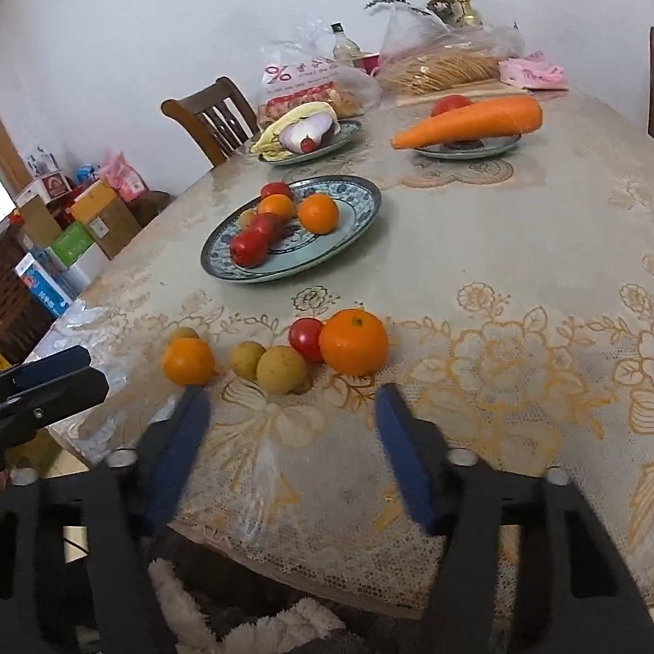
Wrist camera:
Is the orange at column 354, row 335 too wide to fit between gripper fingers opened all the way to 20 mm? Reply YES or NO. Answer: YES.
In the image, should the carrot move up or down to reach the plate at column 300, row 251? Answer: Down.
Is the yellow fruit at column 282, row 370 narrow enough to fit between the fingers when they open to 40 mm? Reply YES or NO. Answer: YES.
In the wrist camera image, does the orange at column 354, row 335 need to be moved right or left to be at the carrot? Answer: Right.
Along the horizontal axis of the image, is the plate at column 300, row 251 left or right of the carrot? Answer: Left.
